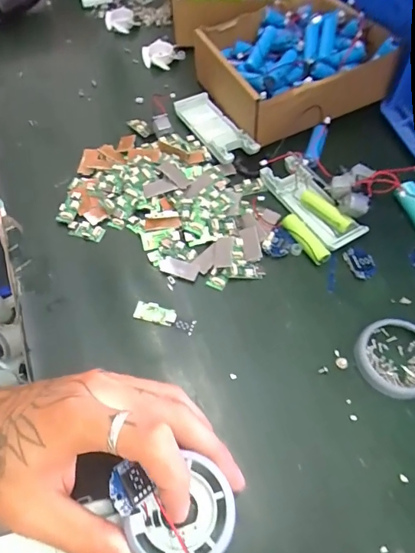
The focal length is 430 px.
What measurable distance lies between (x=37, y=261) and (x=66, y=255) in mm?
25

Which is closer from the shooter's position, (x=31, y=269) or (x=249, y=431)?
(x=249, y=431)

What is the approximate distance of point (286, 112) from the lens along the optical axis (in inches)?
15.53

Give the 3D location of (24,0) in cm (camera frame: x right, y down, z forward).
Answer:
(-21.8, -32.7, 51.5)

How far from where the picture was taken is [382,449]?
11.19 inches

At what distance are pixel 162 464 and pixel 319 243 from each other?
22.4 centimetres

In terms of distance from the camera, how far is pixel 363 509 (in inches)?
10.43

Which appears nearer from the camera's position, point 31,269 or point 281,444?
point 281,444

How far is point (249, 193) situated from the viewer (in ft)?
1.31

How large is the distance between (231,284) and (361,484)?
16.8 centimetres

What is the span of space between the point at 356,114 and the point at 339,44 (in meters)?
0.07

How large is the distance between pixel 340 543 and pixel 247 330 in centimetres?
14.8

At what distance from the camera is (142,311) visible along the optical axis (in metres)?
0.33

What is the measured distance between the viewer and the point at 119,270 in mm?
352

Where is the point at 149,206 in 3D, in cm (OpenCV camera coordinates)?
(-5.1, -6.2, 38.1)

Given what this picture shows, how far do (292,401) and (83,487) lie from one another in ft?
0.49

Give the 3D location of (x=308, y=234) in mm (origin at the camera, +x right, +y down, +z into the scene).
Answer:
(85, -35, 363)

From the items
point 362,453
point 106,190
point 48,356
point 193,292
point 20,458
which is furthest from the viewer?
point 106,190

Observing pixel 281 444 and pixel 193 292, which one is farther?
pixel 193 292

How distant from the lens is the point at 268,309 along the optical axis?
1.109 feet

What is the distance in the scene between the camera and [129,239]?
1.211 ft

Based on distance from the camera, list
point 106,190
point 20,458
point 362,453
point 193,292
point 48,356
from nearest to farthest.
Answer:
point 20,458
point 362,453
point 48,356
point 193,292
point 106,190

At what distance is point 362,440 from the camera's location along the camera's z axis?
11.27 inches
